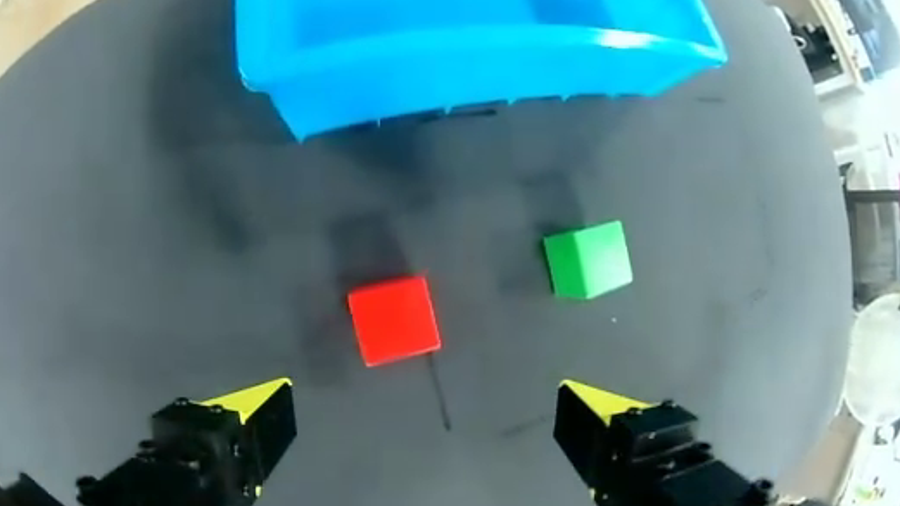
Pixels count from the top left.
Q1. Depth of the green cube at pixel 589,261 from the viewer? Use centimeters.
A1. The camera is 14.5 centimeters from the green cube at pixel 589,261.

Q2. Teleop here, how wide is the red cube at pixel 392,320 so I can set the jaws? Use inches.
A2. About 1.2 inches, judging by the image.

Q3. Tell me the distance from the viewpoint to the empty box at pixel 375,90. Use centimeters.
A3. 12.5 centimeters, roughly.

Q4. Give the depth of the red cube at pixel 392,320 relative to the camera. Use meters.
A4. Looks like 0.133 meters.

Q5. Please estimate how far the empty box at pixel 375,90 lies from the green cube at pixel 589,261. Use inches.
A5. Around 4.4 inches.

